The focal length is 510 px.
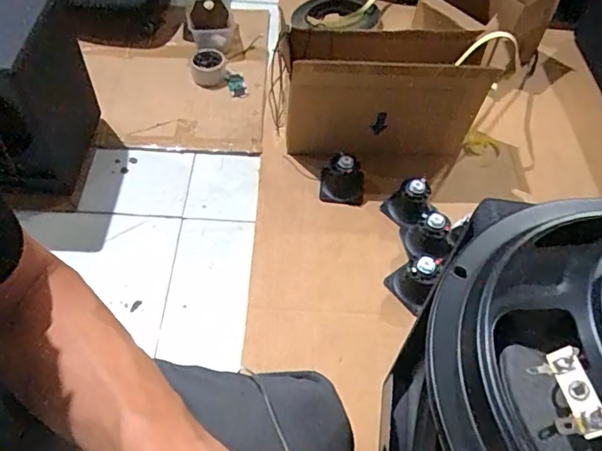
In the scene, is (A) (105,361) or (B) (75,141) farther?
(B) (75,141)

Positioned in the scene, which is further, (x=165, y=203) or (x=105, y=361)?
(x=165, y=203)

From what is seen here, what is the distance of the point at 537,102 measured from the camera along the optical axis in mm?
1388

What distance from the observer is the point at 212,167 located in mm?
1086

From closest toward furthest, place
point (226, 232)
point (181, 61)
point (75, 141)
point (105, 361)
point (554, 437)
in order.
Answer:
1. point (554, 437)
2. point (105, 361)
3. point (226, 232)
4. point (75, 141)
5. point (181, 61)

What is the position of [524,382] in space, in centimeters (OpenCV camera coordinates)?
(9.0, 6.3, 20.7)

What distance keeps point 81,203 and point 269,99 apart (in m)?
0.45

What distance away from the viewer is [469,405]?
20.5 centimetres

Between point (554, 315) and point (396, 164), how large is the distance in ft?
3.30

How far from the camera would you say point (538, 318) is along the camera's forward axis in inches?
8.01

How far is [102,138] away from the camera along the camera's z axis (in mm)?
1091

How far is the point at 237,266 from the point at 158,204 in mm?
220

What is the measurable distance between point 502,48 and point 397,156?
32.3 cm

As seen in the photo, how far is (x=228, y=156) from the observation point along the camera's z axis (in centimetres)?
110.0

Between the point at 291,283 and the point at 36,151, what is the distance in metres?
0.60

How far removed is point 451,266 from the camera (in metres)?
0.25

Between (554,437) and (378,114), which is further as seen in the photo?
(378,114)

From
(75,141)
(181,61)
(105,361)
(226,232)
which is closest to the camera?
(105,361)

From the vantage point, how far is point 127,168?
3.509 ft

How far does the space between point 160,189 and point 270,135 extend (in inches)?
10.44

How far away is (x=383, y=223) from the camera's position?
102.8 centimetres

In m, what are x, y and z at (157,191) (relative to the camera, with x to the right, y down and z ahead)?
(-0.293, -0.069, 1.044)

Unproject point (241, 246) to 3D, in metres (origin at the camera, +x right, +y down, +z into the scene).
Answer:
(-0.115, 0.040, 0.979)
